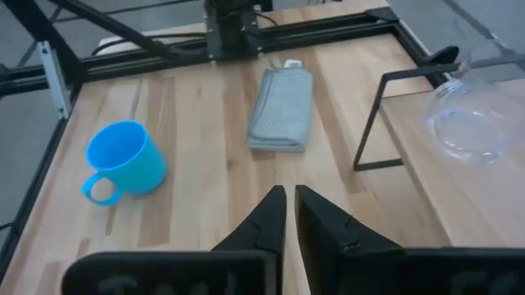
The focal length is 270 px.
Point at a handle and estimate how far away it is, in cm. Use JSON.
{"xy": [111, 200], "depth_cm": 39.9}
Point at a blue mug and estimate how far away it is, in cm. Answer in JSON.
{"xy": [135, 162], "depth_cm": 36.1}
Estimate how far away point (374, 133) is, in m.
0.453
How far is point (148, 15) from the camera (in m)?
2.515
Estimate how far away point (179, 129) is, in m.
0.502
